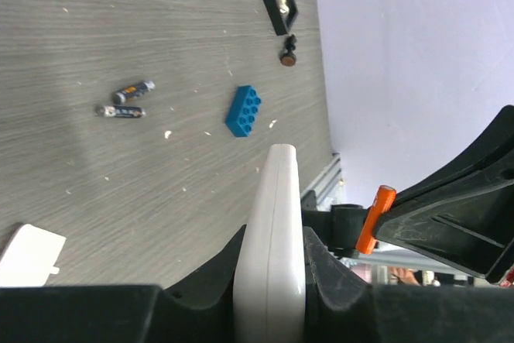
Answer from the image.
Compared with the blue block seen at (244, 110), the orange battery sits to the right in the photo.
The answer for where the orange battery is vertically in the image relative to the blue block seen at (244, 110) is down.
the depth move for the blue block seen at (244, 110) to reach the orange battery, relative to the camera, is closer
